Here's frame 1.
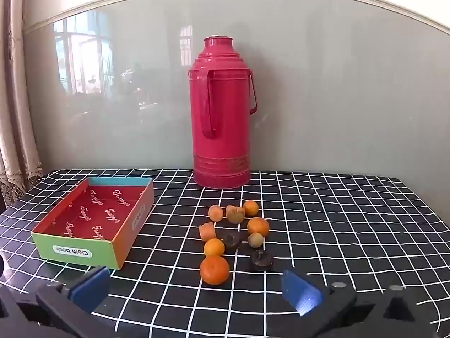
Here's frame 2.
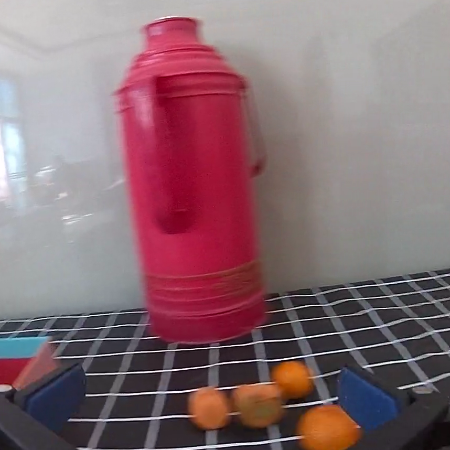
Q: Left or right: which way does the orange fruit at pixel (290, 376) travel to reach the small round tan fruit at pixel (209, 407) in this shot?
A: Left
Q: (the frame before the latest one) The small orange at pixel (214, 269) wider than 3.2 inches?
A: No
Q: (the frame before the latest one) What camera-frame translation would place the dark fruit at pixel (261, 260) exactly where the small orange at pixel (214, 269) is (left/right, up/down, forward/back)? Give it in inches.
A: 2.9 inches to the left / 0.2 inches down / 1.1 inches back
